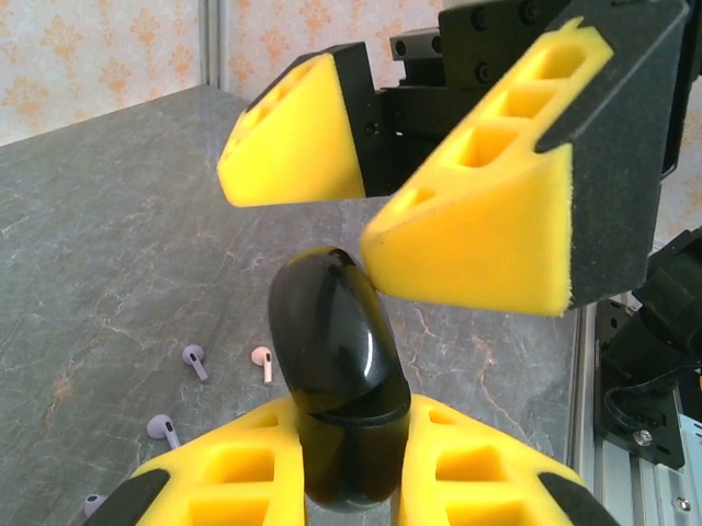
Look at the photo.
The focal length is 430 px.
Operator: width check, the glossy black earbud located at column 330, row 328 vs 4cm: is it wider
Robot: Nope.
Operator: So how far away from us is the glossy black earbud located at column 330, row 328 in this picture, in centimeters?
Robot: 7.0cm.
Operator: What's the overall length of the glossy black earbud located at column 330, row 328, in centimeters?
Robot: 4.7cm.
